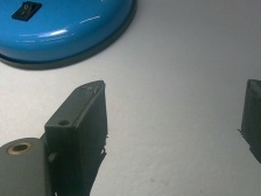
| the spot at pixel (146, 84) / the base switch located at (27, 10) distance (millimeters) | 115 |
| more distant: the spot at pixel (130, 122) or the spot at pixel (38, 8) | spot at pixel (38, 8) |
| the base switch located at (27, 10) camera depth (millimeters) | 212 |
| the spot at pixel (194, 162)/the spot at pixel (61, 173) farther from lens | spot at pixel (194, 162) |
